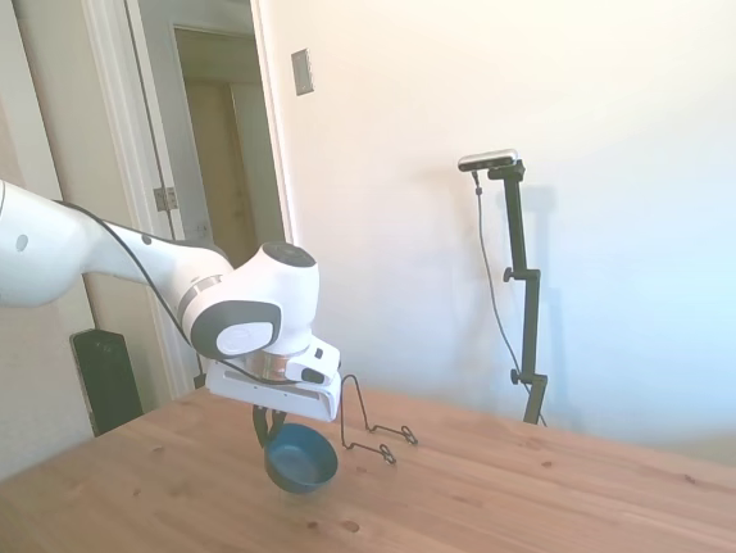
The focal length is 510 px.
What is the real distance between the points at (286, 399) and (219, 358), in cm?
16.2
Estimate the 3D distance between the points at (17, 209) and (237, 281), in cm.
23.2
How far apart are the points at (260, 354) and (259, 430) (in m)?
0.17
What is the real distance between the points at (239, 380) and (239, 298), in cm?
18.7
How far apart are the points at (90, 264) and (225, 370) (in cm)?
24.1
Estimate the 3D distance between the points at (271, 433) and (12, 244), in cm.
46.9
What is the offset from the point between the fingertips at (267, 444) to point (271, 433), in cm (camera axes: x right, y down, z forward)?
1.0, -2.6, -3.1
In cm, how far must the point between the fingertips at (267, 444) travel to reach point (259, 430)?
4.3
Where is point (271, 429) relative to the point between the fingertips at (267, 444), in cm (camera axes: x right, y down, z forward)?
1.0, -3.3, -3.6
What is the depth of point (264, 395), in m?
0.73
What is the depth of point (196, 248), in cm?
65.4
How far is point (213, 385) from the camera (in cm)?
74.0
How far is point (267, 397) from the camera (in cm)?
73.1
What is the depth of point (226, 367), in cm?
71.8
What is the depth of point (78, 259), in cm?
47.9
